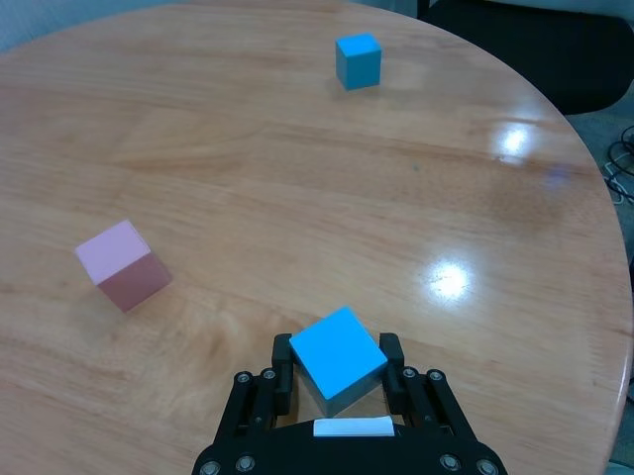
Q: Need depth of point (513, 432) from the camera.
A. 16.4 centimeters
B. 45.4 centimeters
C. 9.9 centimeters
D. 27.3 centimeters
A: A
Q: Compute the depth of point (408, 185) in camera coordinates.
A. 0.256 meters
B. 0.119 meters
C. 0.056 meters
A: A
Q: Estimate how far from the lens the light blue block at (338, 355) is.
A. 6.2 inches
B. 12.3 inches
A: A
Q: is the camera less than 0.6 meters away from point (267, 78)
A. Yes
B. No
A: A
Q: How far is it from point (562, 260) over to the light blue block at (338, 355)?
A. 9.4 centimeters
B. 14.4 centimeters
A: B
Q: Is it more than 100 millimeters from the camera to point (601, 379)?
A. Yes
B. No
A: A
